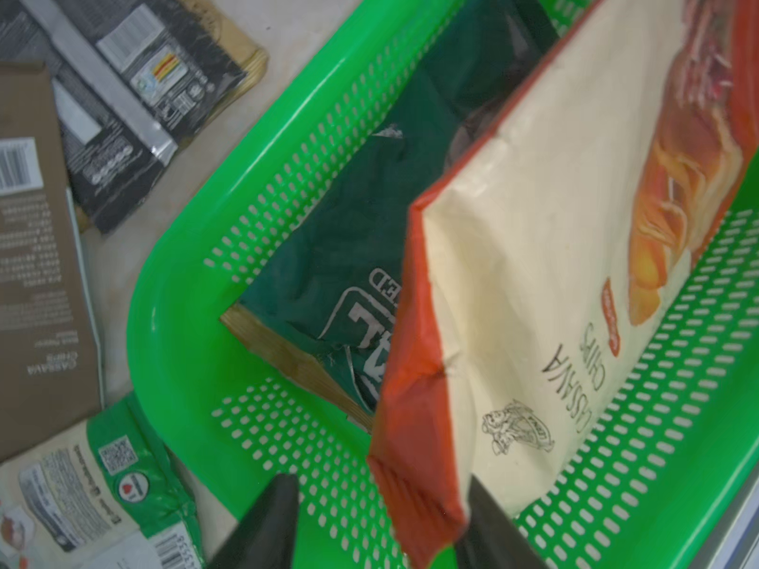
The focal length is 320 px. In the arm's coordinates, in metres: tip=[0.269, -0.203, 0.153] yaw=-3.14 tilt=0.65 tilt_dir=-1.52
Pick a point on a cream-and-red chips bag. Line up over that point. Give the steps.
Cream-and-red chips bag: pixel (559, 234)
Where the gripper would land: (367, 419)
Error right in the picture ≈ 0.064 m
Error up in the picture ≈ 0.070 m
Picture right, in the arm's axes = (cos(yaw), sin(yaw)) = (cos(-3.14), sin(-3.14)) = (-1.000, -0.002)
Picture up, in the arm's axes = (-sin(yaw), cos(yaw)) = (0.002, -1.000)
Move = error right × picture right + error up × picture up = 0.064 × (-1.000, -0.002) + 0.070 × (0.002, -1.000) = (-0.064, -0.070) m
Target = tip + move = (0.269, -0.203) + (-0.064, -0.070) = (0.205, -0.273) m
Distance to move = √((-0.064)² + (-0.070)²) = 0.095 m
Already lined up (within 0.02 m)? 0.095 ≥ 0.02, so no
